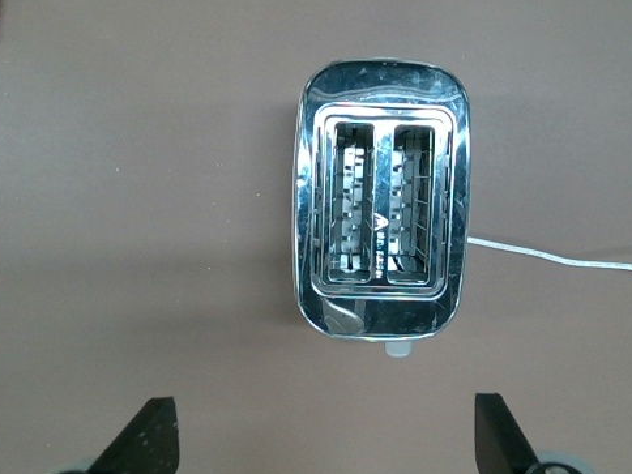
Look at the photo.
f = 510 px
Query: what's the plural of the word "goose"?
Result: geese
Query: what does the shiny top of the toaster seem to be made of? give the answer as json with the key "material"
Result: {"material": "metal"}
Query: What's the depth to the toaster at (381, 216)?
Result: 441 millimetres.
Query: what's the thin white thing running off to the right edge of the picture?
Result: a power cord
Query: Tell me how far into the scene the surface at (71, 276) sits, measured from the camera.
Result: 650 millimetres.
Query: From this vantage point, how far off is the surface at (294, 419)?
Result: 656 millimetres.
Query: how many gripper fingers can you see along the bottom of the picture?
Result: two
